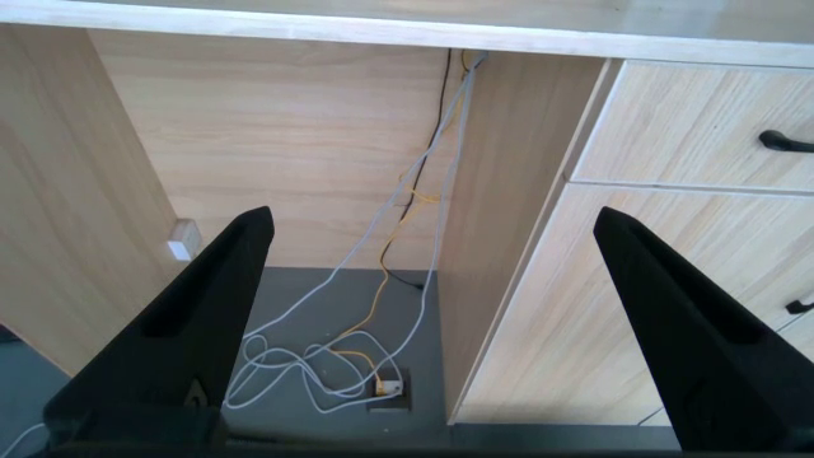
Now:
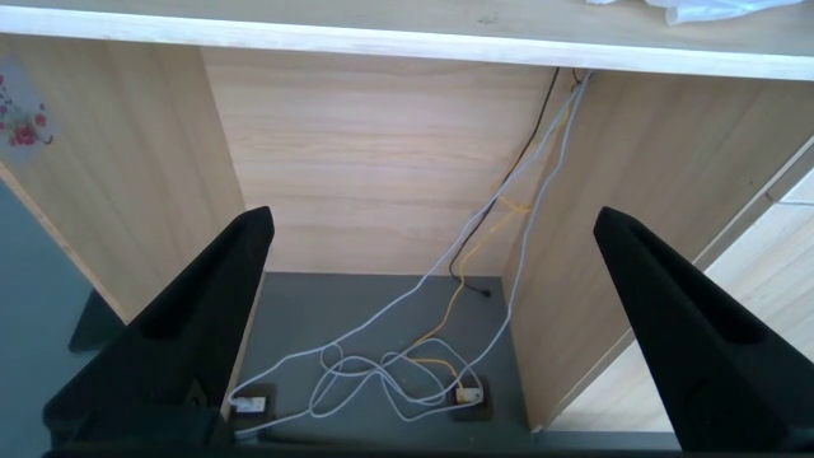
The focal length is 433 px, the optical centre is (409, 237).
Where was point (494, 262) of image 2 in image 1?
[426, 256]
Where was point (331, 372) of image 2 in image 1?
[252, 363]
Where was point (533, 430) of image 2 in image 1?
[448, 422]
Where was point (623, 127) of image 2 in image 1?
[496, 114]
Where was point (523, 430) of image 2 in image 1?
[440, 422]
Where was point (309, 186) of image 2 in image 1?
[227, 177]
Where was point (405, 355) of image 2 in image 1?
[328, 347]
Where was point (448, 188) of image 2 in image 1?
[365, 180]
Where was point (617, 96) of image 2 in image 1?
[494, 83]
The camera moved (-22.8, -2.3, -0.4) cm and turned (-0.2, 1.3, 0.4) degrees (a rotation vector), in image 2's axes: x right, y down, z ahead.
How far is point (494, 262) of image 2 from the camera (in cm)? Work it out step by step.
In image 1: (426, 256)
Lens distortion: small
Corrected for the turn = (426, 256) rotated by (0.2, -1.3, -0.4) degrees = (416, 254)
Disparity in x = 416 - 494 = -78 px
Pixels from centre = 416 - 409 = 7 px
Depth = (focal length * move right - pixels from centre * move ahead) / disparity = (433 * (-22.8) - 7 * (-0.4)) / (-78) = (-9872.4 - (-2.8)) / (-78) = -9869.6 / (-78) = 126.5 cm
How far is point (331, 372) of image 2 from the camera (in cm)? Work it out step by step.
In image 1: (252, 363)
Lens distortion: small
Corrected for the turn = (252, 363) rotated by (0.2, -1.3, -0.4) degrees = (242, 364)
Disparity in x = 242 - 331 = -89 px
Pixels from centre = 242 - 409 = -167 px
Depth = (focal length * move right - pixels from centre * move ahead) / disparity = (433 * (-22.8) - (-167) * (-0.4)) / (-89) = (-9872.4 - 66.8) / (-89) = -9939.2 / (-89) = 111.7 cm
